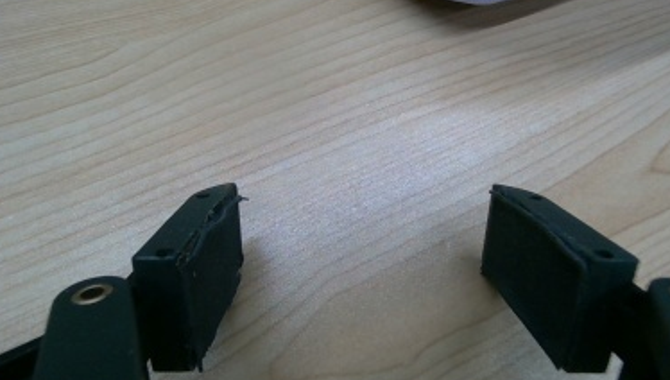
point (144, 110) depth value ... 129 mm
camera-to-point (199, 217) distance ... 75 mm
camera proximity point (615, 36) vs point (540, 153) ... Point (540, 153)
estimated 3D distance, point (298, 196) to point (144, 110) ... 63 mm
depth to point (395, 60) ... 145 mm
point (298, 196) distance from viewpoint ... 115 mm
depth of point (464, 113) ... 133 mm
